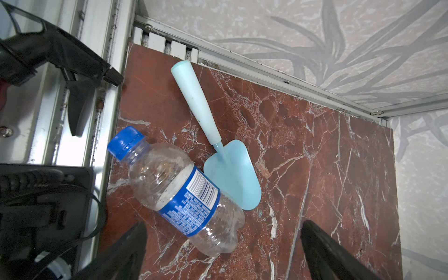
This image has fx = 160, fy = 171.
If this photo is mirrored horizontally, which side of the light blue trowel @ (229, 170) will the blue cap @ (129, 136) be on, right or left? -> Right.
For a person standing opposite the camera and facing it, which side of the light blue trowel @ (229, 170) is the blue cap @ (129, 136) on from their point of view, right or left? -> Right.
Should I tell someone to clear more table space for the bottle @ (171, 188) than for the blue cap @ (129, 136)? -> Yes.
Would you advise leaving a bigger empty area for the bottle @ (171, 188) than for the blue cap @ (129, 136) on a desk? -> Yes.
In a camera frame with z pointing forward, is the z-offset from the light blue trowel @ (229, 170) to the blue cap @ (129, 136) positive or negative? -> Negative.
